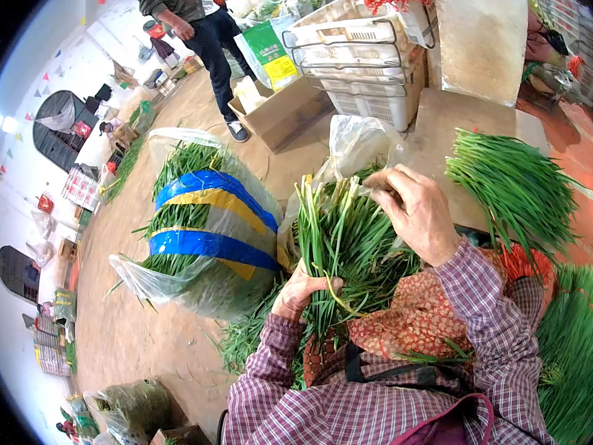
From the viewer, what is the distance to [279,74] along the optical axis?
105.5 centimetres

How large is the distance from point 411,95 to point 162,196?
1.041 meters

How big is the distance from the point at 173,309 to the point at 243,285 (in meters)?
0.853

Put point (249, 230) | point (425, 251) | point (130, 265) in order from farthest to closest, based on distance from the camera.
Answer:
point (249, 230), point (130, 265), point (425, 251)

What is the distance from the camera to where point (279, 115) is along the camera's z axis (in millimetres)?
1073

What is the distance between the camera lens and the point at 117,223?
2.079 meters

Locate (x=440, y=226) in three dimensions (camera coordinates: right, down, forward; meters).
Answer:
(0.149, 0.004, 0.204)

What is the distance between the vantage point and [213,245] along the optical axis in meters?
0.558

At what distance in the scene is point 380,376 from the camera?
1.066 feet

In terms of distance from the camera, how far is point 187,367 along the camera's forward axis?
96.8 centimetres

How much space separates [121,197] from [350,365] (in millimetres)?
3334

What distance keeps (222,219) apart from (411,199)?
0.469 m

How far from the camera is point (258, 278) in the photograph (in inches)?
29.33

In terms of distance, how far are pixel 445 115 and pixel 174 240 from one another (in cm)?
78.9

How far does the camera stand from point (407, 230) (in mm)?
227

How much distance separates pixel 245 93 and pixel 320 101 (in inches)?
15.88

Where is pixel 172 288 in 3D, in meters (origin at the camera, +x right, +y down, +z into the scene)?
(-0.305, 0.158, 0.483)

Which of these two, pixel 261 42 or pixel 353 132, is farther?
pixel 261 42

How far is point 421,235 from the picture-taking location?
21.4 centimetres

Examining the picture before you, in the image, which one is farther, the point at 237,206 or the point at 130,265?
the point at 237,206

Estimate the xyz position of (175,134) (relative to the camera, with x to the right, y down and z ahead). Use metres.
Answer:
(-0.369, -0.261, 0.580)

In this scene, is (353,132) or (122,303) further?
(122,303)

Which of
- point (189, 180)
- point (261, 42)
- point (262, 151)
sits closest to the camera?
point (189, 180)
